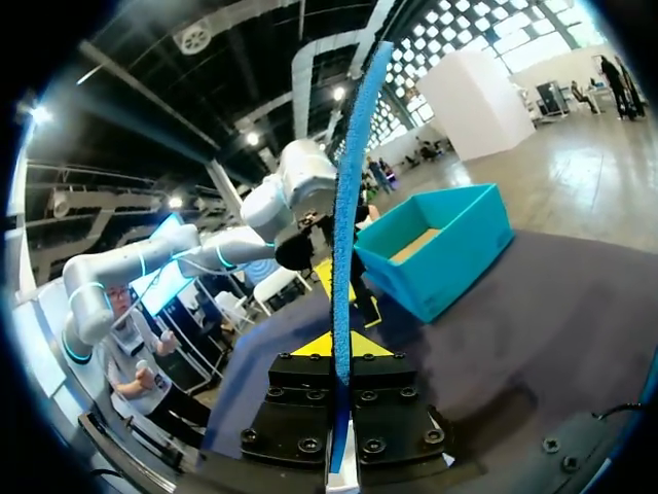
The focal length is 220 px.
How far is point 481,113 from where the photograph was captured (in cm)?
359.4

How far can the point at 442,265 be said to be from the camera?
0.349 m

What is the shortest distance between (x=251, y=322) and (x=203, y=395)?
1797mm

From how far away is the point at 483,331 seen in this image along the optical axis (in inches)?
10.60

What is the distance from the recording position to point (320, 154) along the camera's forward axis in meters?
0.360

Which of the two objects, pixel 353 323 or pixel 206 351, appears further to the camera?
pixel 206 351

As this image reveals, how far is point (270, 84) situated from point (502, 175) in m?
5.833

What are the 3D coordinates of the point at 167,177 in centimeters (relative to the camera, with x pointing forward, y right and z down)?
(443.8, -512.1, -219.2)

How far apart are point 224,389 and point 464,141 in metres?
6.583

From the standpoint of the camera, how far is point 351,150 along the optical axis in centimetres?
6.8

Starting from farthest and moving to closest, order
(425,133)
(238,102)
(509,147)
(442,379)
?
(425,133) → (238,102) → (509,147) → (442,379)

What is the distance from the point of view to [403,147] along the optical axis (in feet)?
22.205

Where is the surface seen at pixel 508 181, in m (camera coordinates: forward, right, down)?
(2.441, 2.488, -1.079)

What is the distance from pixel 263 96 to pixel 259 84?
52.2 centimetres

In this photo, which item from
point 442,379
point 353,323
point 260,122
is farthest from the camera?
point 260,122

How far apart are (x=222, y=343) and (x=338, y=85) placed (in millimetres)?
7807

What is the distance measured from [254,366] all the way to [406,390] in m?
0.676

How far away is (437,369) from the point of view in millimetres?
268

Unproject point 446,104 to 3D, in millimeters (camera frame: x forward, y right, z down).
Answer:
(4319, 2768, -3991)

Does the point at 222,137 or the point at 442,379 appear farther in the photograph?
the point at 222,137

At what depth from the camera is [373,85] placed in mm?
62

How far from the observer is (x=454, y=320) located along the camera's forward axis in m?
0.331

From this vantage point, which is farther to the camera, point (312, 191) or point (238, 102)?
point (238, 102)
